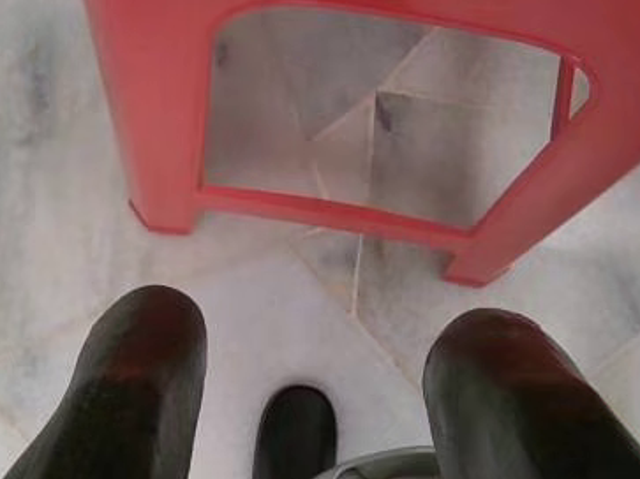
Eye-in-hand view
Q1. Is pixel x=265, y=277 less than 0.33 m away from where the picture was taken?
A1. no

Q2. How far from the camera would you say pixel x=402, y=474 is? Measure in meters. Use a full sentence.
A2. The camera sees pixel x=402, y=474 at a depth of 0.306 m.

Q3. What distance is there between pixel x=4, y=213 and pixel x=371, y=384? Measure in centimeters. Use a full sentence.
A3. The real-world distance between pixel x=4, y=213 and pixel x=371, y=384 is approximately 36.4 cm.

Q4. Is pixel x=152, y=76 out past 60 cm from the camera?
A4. no

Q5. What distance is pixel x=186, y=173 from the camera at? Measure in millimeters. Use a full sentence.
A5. The camera sees pixel x=186, y=173 at a depth of 467 mm.

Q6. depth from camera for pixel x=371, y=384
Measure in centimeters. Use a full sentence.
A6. Pixel x=371, y=384 lies at roughly 64.4 cm from the camera.

